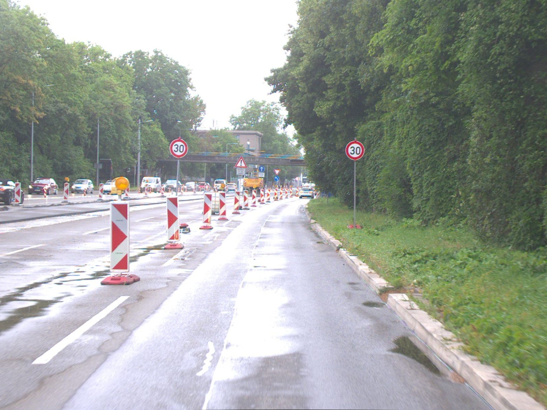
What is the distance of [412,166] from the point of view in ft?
134

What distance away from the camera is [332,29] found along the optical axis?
1878 inches

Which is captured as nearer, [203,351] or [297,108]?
[203,351]

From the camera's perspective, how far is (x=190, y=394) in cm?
849

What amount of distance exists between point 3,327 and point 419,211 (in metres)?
29.3

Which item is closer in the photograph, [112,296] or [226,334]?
[226,334]

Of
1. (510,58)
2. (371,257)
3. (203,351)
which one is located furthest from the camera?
(371,257)

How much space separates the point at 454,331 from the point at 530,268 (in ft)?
17.0

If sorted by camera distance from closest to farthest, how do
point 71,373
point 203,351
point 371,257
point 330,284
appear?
point 71,373, point 203,351, point 330,284, point 371,257

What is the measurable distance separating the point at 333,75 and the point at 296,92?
628 cm

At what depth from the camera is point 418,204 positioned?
4056 centimetres

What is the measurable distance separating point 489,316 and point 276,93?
5213 centimetres

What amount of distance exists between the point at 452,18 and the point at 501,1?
1290mm

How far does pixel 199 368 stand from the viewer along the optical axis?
977 centimetres

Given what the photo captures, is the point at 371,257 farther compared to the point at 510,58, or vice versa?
the point at 371,257

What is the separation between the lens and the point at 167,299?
15319 millimetres

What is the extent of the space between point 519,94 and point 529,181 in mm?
3171

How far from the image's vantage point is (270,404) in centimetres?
821

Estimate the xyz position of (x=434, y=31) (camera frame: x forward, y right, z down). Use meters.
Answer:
(23.33, 3.22, -3.43)

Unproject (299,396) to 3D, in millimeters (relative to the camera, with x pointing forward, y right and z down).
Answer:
(8562, 191, 1388)

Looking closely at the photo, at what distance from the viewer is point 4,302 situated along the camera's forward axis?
14.8 m

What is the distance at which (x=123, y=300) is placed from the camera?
1528cm

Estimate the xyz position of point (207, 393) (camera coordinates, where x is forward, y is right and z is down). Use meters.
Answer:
(8.54, -0.48, 1.37)
